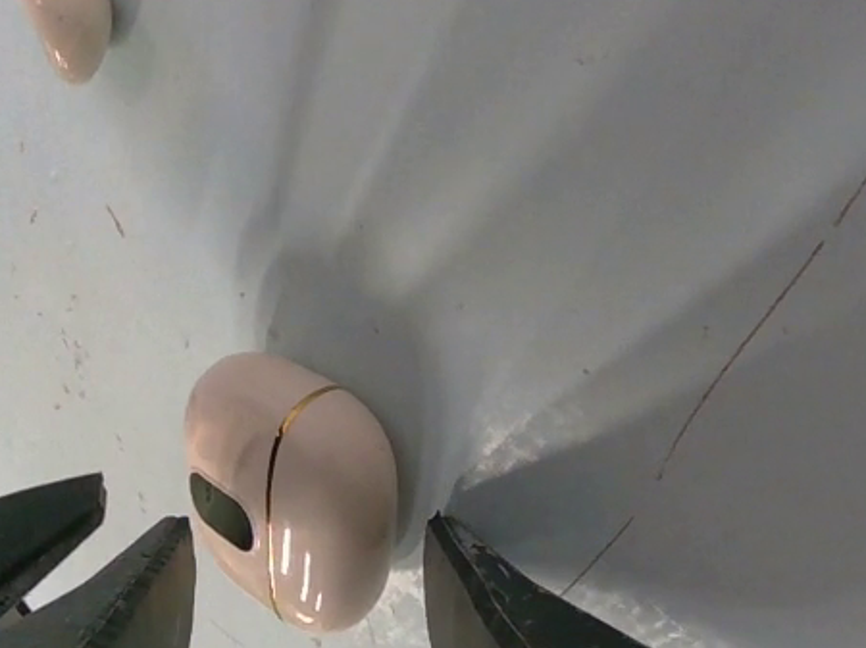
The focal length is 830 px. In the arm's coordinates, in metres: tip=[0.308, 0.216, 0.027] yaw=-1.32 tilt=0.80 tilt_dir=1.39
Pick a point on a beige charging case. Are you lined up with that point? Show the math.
Beige charging case: pixel (291, 460)
Going straight down, the gripper lands at: (309, 531)
Gap right in the image ≈ -0.001 m
Gap up in the image ≈ 0.016 m
Image right, in the arm's axes = (cos(yaw), sin(yaw)) = (cos(-1.32), sin(-1.32)) = (0.248, -0.969)
Image up, in the arm's axes = (-sin(yaw), cos(yaw)) = (0.969, 0.248)
Move = gap right * image right + gap up * image up = -0.001 * (0.248, -0.969) + 0.016 * (0.969, 0.248) = (0.015, 0.005) m
New position = tip + move = (0.308, 0.216) + (0.015, 0.005) = (0.323, 0.221) m
Distance to move = sqrt(0.015^2 + 0.005^2) = 0.016 m
Lined up (within 0.02 m)? 0.016 < 0.02, so yes
